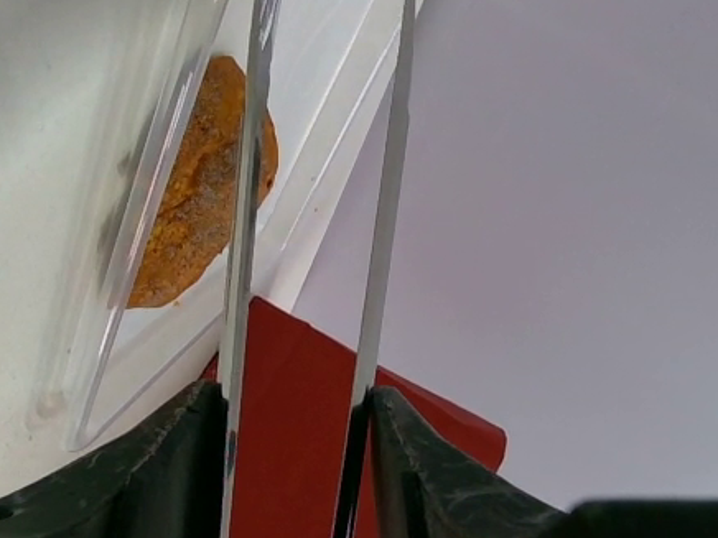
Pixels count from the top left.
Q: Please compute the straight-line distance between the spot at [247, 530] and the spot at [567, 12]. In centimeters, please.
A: 46.9
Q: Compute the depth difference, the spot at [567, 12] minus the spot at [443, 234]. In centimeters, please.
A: -21.4
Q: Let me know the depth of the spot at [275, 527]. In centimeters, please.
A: 52.1
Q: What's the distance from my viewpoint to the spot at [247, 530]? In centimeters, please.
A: 51.8
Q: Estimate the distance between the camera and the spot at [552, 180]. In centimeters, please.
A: 59.3
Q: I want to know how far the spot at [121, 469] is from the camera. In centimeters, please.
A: 8.9
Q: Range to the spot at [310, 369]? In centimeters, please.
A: 56.2
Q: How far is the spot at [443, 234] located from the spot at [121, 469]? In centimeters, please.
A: 63.0
